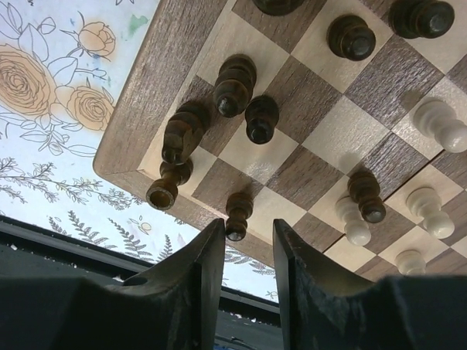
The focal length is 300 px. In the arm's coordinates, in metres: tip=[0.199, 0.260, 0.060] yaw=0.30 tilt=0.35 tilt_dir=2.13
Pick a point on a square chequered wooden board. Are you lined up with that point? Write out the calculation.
Square chequered wooden board: pixel (345, 110)
Where the gripper would land: (246, 227)
Error right in the image ≈ 0.044 m
Error up in the image ≈ 0.052 m
Image right, in the arm's axes = (cos(yaw), sin(yaw)) = (cos(0.30), sin(0.30)) = (0.955, 0.296)
Image up, in the arm's axes = (-sin(yaw), cos(yaw)) = (-0.296, 0.955)
Move = error right × image right + error up × image up = 0.044 × (0.955, 0.296) + 0.052 × (-0.296, 0.955) = (0.027, 0.063) m
Goal = tip + move = (0.199, 0.260) + (0.027, 0.063) = (0.226, 0.323) m
Length of the move = √(0.027² + 0.063²) = 0.069 m
Lined up (within 0.02 m)? 0.069 ≥ 0.02, so no
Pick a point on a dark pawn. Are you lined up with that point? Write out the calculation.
Dark pawn: pixel (414, 18)
Where the gripper would land: (246, 227)
Error right in the image ≈ 0.058 m
Error up in the image ≈ 0.090 m
Image right, in the arm's axes = (cos(yaw), sin(yaw)) = (cos(0.30), sin(0.30)) = (0.955, 0.296)
Image up, in the arm's axes = (-sin(yaw), cos(yaw)) = (-0.296, 0.955)
Move = error right × image right + error up × image up = 0.058 × (0.955, 0.296) + 0.090 × (-0.296, 0.955) = (0.029, 0.103) m
Goal = tip + move = (0.199, 0.260) + (0.029, 0.103) = (0.228, 0.363) m
Length of the move = √(0.029² + 0.103²) = 0.107 m
Lined up (within 0.02 m)? 0.107 ≥ 0.02, so no
